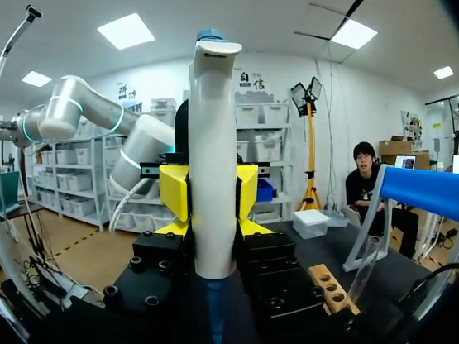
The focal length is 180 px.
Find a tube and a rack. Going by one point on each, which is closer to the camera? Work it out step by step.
Tube: at (212, 157), depth: about 7.7 cm
Rack: at (98, 217), depth: about 198.6 cm
Comparison: 7.7 < 198.6
Closer to the camera: tube
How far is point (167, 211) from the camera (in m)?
2.076
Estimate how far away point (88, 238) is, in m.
1.643
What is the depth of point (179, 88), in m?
2.445
